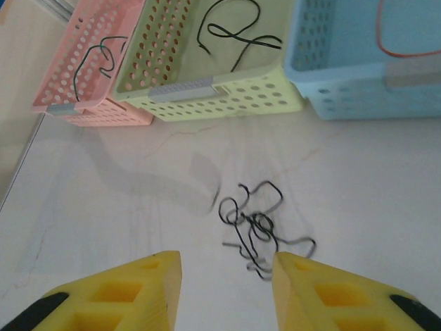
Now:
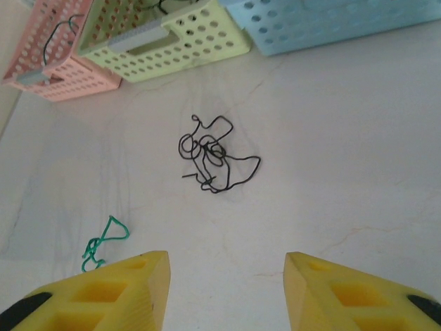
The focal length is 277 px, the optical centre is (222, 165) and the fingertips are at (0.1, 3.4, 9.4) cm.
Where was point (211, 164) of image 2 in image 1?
[256, 237]
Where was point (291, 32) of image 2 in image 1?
[361, 106]
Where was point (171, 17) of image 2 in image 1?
[224, 79]
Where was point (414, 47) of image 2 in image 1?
out of view
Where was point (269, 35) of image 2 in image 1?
[333, 105]
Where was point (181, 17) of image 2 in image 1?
[236, 80]
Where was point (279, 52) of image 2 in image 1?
[339, 118]
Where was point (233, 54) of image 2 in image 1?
[283, 111]
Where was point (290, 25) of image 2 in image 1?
[362, 100]
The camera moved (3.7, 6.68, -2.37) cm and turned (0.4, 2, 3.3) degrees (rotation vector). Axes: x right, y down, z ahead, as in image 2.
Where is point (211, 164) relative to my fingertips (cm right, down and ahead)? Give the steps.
In image 1: (256, 237)
Lens distortion: small
Corrected for the turn = (256, 237) rotated by (-0.4, -2, -3.3) degrees = (250, 237)
Parallax in y = 237 − 164 = 73 px
Pixels from centre = 237 − 165 = 72 px
Depth = (focal length × move down − pixels from centre × move ahead) ÷ parallax = (277 × 6.68 − 72 × (-2.37)) ÷ 73 = (1850.36 − (-170.64)) ÷ 73 = 2021 ÷ 73 = 27.7 cm
Right of the camera = (x − centre x) × depth ÷ focal length = (211 − 222) × 27.7 ÷ 277 = -1.1 cm
Down from the camera = (y − centre y) × depth ÷ focal length = (164 − 165) × 27.7 ÷ 277 = -0.1 cm
From the fingertips = (right, down, depth) − fingertips = (-1.1, -0.1, 27.7) − (0.1, 3.4, 9.4) = (-1.2, -3.5, 18.3) cm
Between the fingers? no
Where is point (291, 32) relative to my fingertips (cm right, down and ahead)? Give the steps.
In image 1: (361, 106)
Lens distortion: small
Corrected for the turn = (361, 106) rotated by (-0.4, -2, -3.3) degrees = (345, 101)
Parallax in y = 101 − 32 = 69 px
Pixels from centre = 101 − 165 = -64 px
Depth = (focal length × move down − pixels from centre × move ahead) ÷ parallax = (277 × 6.68 − (-64) × (-2.37)) ÷ 69 = (1850.36 − 151.68) ÷ 69 = 1698.68 ÷ 69 = 24.6 cm
Right of the camera = (x − centre x) × depth ÷ focal length = (291 − 222) × 24.6 ÷ 277 = 6.1 cm
Down from the camera = (y − centre y) × depth ÷ focal length = (32 − 165) × 24.6 ÷ 277 = -11.8 cm
From the fingertips = (right, down, depth) − fingertips = (6.1, -11.8, 24.6) − (0.1, 3.4, 9.4) = (6.0, -15.2, 15.2) cm
Between the fingers? no
